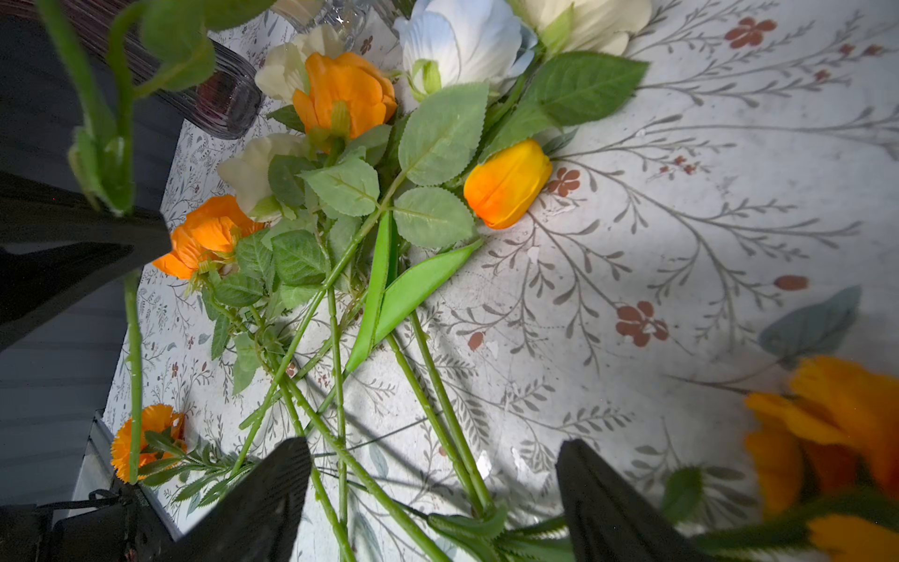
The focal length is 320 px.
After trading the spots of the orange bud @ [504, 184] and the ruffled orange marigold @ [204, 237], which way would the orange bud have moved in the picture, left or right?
left

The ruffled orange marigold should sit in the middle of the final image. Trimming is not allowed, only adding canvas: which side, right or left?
left

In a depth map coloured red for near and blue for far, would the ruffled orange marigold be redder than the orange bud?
no

